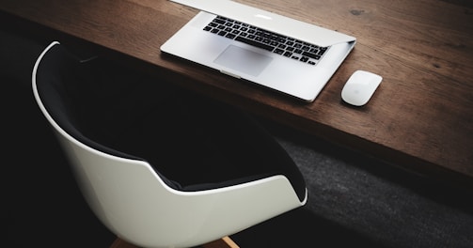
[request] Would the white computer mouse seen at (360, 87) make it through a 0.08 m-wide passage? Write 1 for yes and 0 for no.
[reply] 1
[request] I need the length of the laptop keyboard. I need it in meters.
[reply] about 0.26 m
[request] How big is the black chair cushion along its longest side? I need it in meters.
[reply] about 0.65 m
